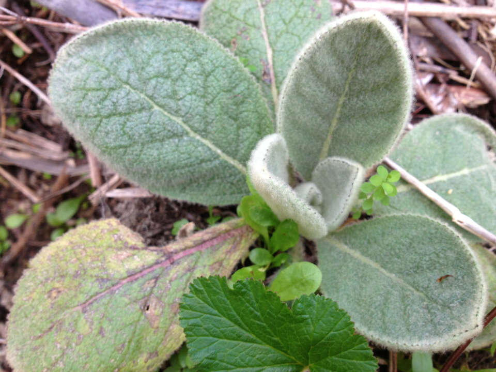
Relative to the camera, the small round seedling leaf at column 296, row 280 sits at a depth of 18.7cm.
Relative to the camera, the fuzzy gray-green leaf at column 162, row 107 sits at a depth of 20.7cm.
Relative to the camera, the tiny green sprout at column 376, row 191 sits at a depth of 20.0cm.
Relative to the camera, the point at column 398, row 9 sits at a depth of 25.5cm.
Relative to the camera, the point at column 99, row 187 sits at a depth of 25.7cm.
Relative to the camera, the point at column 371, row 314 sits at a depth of 18.8cm.
